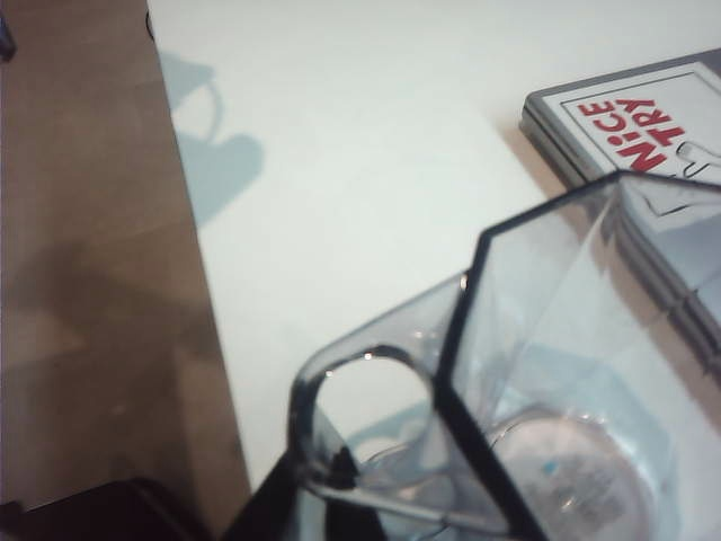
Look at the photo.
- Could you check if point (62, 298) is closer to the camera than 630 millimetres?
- no
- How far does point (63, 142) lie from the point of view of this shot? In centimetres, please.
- 133.3 centimetres
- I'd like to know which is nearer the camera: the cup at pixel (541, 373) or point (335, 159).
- the cup at pixel (541, 373)
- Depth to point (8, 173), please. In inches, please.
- 49.9 inches
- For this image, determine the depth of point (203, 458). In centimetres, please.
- 82.3 centimetres
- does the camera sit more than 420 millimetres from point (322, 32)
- no
